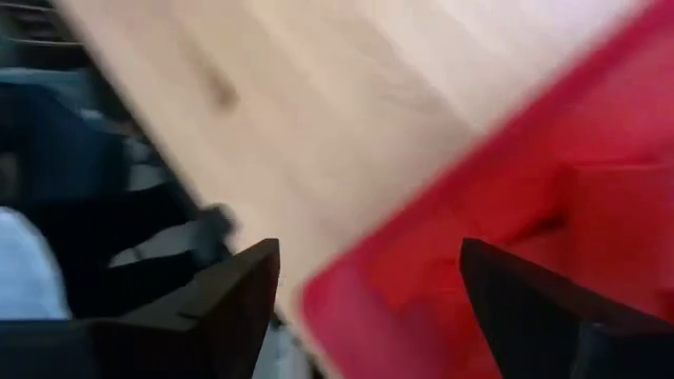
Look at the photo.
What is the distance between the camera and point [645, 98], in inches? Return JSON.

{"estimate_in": 4.9}

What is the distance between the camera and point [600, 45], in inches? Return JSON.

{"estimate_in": 5.1}

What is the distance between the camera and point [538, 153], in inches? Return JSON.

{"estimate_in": 5.5}

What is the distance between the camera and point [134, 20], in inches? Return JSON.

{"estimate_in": 10.1}

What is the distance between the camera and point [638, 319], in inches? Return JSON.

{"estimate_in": 2.3}

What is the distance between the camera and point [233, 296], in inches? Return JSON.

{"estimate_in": 2.8}

